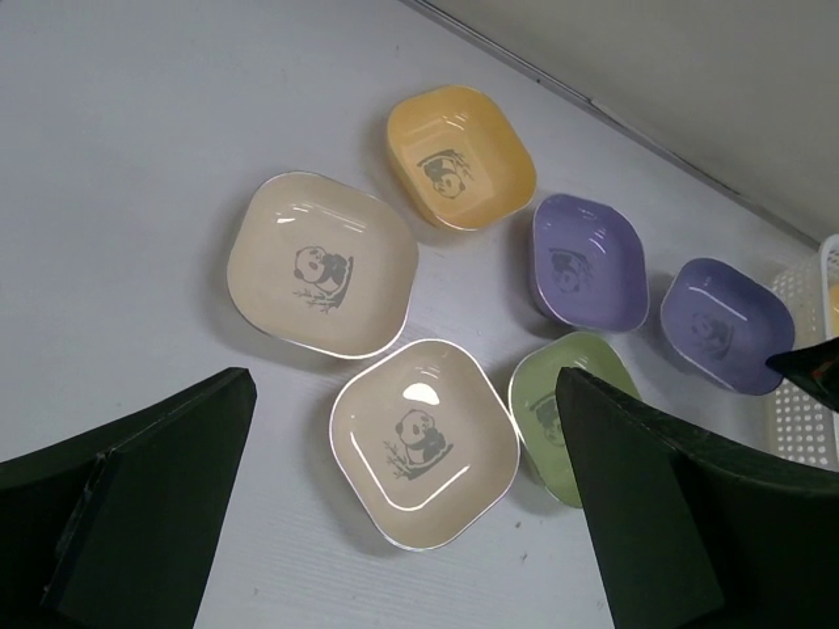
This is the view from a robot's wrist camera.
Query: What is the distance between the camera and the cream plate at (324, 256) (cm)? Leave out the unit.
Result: 43.3
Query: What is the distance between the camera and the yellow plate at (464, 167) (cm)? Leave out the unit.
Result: 52.1
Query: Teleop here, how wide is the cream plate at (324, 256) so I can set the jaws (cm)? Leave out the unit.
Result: 14.2
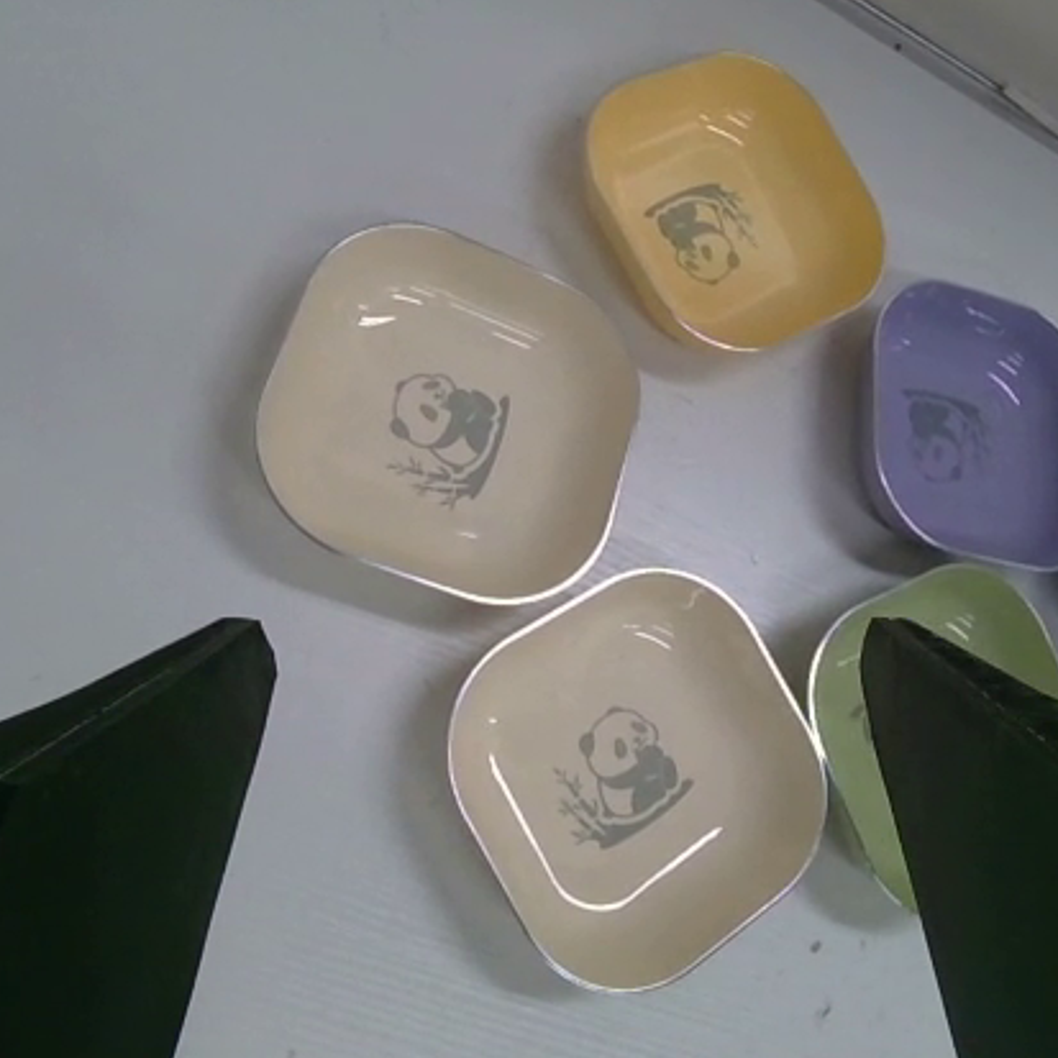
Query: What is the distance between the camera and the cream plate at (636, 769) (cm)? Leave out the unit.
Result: 41.7
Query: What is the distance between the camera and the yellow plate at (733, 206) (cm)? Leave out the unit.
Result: 50.4
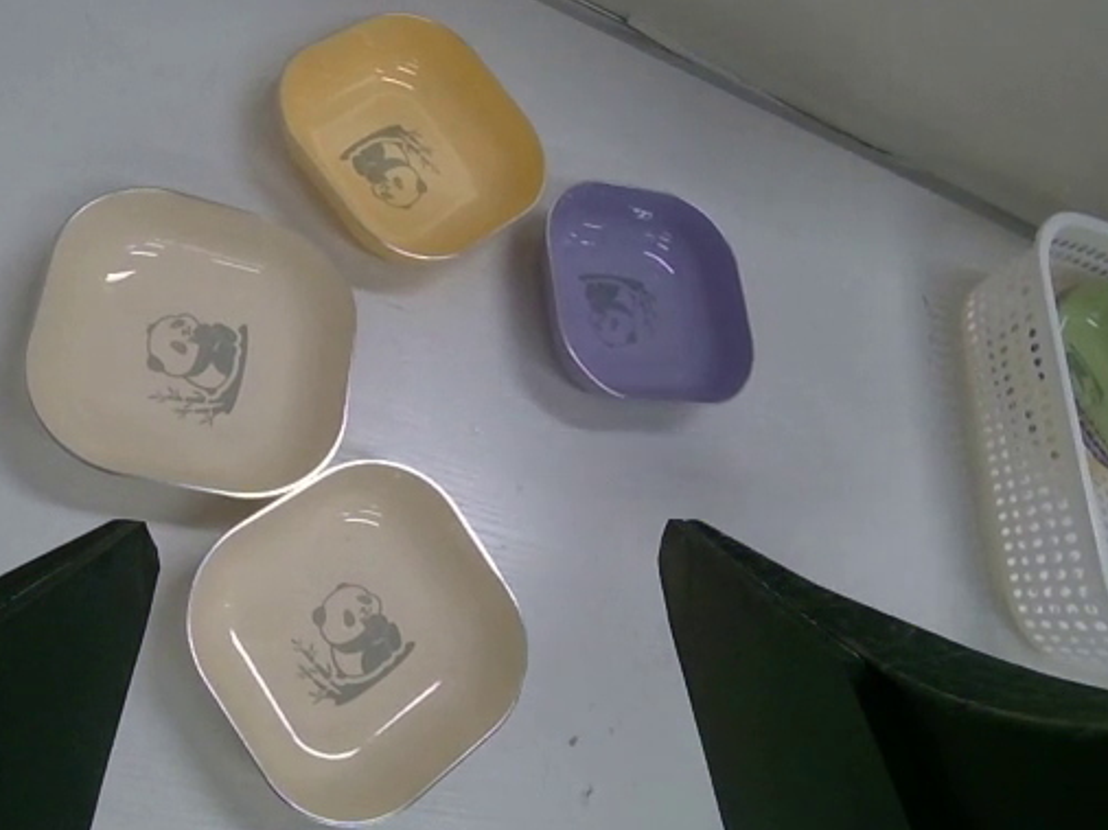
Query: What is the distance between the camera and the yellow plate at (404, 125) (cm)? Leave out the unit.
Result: 51.1
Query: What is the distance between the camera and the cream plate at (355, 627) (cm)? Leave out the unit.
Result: 41.3
